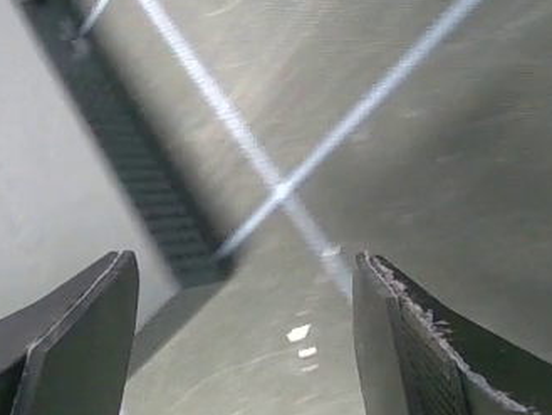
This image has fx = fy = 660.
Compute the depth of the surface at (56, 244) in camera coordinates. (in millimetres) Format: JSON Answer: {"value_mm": 219}
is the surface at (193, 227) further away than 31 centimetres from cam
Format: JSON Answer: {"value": false}
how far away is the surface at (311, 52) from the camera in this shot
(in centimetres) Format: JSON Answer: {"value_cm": 18.6}
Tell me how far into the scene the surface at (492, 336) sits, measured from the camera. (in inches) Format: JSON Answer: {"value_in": 3.8}
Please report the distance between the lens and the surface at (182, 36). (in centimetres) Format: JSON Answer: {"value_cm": 21.4}
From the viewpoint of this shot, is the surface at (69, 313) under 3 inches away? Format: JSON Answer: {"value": false}
